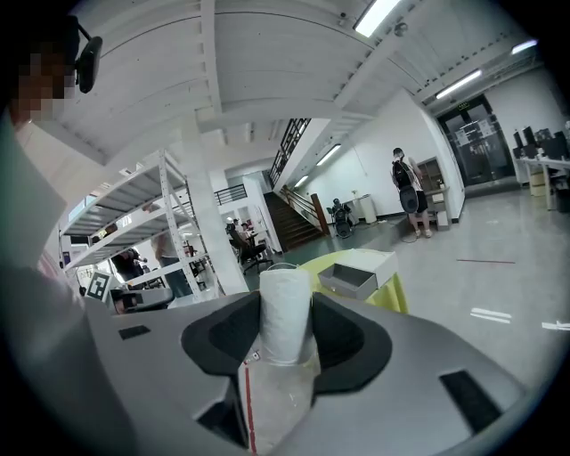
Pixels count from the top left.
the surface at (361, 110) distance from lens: 2.13 m
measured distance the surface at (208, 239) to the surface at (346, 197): 4.21 m
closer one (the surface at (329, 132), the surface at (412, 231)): The surface at (412, 231)
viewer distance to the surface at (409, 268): 1.34 m
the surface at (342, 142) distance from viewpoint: 3.54 m
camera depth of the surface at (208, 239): 1.27 m
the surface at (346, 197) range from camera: 4.24 m
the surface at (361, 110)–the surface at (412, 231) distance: 2.79 m
